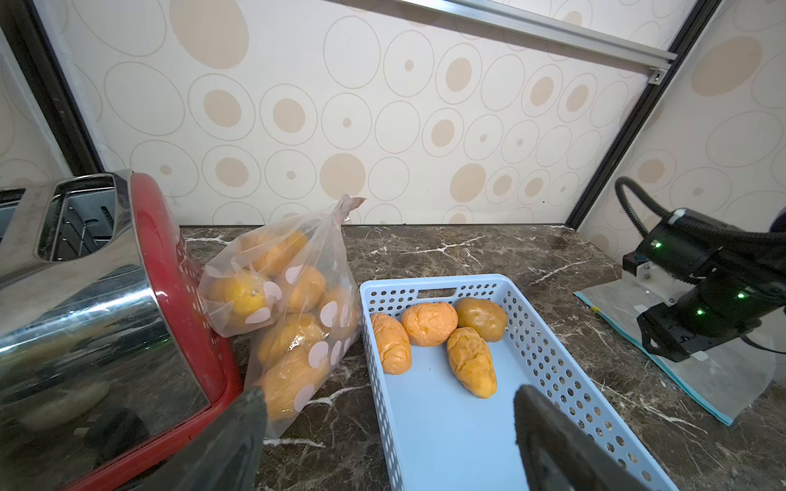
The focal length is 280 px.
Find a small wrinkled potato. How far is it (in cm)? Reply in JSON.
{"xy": [468, 348], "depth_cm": 37.4}
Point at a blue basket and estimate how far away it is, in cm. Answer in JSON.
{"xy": [448, 435], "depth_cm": 33.0}
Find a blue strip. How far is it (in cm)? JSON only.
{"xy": [686, 387], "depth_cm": 44.6}
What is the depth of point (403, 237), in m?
0.652
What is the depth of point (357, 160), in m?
0.616
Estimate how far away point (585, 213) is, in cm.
87.8
